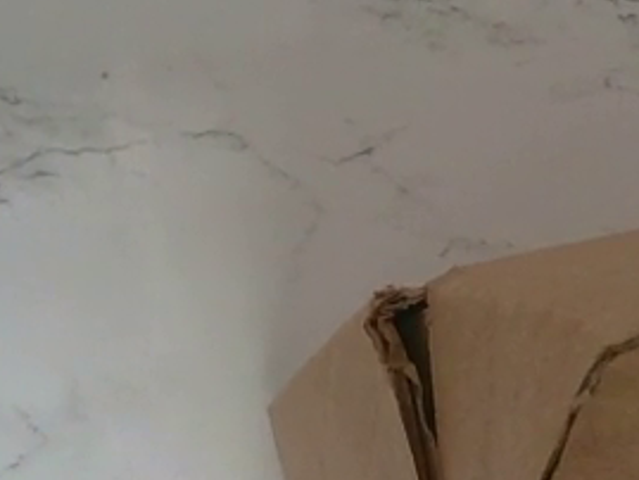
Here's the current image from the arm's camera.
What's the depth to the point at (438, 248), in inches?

11.4 in.

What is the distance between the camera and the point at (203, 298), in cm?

28.0 cm.

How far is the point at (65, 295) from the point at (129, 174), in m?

0.039 m.

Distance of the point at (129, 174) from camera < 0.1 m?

No.

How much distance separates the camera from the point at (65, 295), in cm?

27.6 cm.

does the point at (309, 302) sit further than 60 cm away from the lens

No.

